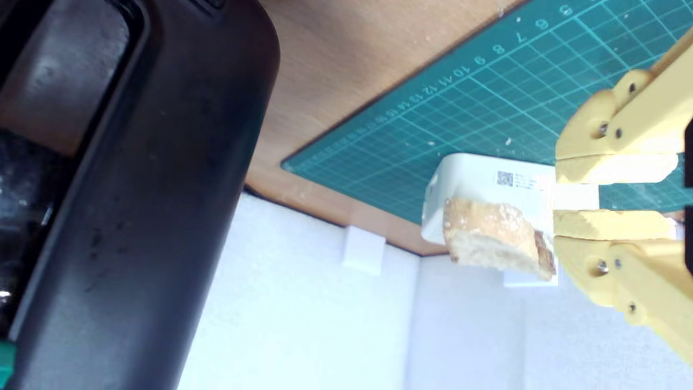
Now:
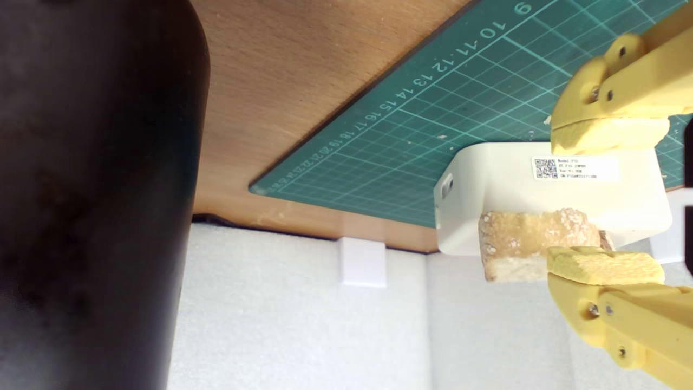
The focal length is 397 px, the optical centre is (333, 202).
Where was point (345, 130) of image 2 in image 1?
[359, 127]
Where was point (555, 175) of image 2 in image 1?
[511, 184]
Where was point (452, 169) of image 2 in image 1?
[438, 171]
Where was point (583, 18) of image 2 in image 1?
[520, 71]
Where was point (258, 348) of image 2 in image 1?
[265, 299]
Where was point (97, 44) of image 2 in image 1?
[231, 49]
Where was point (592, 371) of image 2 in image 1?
[539, 366]
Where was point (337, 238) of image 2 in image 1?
[345, 225]
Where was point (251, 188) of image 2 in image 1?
[283, 165]
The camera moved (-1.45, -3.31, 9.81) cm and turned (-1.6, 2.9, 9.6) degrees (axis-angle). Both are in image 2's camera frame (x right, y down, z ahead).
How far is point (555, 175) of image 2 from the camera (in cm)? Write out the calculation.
Match in image 1: (511, 184)
Lens distortion: small
Without the rotation = (511, 184) rotated by (1.6, -2.9, -9.6) degrees = (482, 146)
Disparity in x = 482 − 555 = -73 px
Pixels from centre = 482 − 333 = 149 px
Depth = (focal length × move right − pixels from centre × move ahead) / disparity = (397 × (-1.45) − 149 × 9.81) / (-73) = (-575.65 − 1461.69) / (-73) = -2037.34 / (-73) = 27.9 cm
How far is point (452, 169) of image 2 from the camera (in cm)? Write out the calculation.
Match in image 1: (438, 171)
Lens distortion: small
Without the rotation = (438, 171) rotated by (1.6, -2.9, -9.6) degrees = (410, 145)
Disparity in x = 410 − 452 = -42 px
Pixels from centre = 410 − 333 = 77 px
Depth = (focal length × move right − pixels from centre × move ahead) / disparity = (397 × (-1.45) − 77 × 9.81) / (-42) = (-575.65 − 755.37) / (-42) = -1331.02 / (-42) = 31.7 cm
